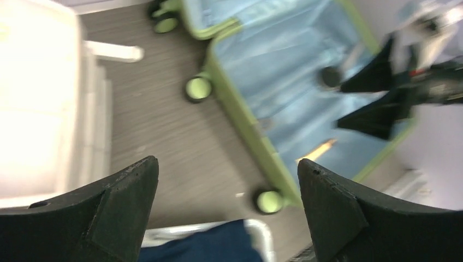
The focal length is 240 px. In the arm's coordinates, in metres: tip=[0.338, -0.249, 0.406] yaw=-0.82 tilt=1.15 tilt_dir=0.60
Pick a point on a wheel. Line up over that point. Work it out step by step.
Wheel: at (198, 87)
Going straight down, the gripper lands at: (174, 183)
Offset right in the image: about 0.035 m
Offset up in the image: about 0.204 m
Image right, in the arm's axes = (cos(yaw), sin(yaw)) = (cos(-0.82), sin(-0.82)) = (0.682, -0.731)
Image up, in the arm's axes = (-sin(yaw), cos(yaw)) = (0.731, 0.682)
Move = offset right * image right + offset up * image up = 0.035 * (0.682, -0.731) + 0.204 * (0.731, 0.682) = (0.173, 0.114) m
Goal = tip + move = (0.338, -0.249) + (0.173, 0.114) = (0.511, -0.135) m
Length of the move = sqrt(0.173^2 + 0.114^2) = 0.207 m
Lined up before the move (within 0.02 m)? 0.207 >= 0.02, so no
